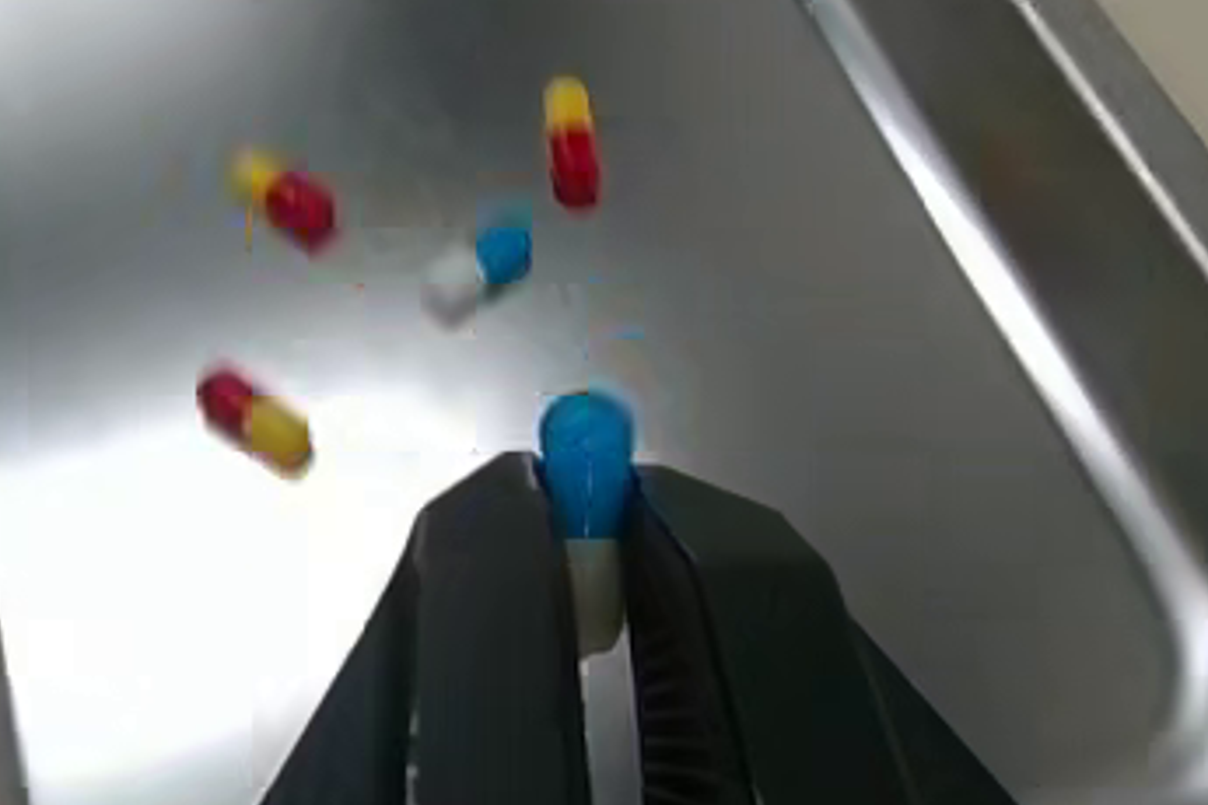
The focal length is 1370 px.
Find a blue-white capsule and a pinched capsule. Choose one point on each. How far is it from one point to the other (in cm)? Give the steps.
Blue-white capsule: pixel (488, 264), depth ≈ 22.3 cm
Pinched capsule: pixel (572, 152), depth ≈ 23.3 cm
Offset across the image ≈ 2.5 cm
Depth offset = 23.3 - 22.3 = 1.0 cm
Straight-line distance = √(offset across the image² + depth offset²) = √(2.5² + 1.0²) = 2.7 cm
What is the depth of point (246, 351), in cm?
21.8
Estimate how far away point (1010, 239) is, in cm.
21.7
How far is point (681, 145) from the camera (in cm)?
23.7
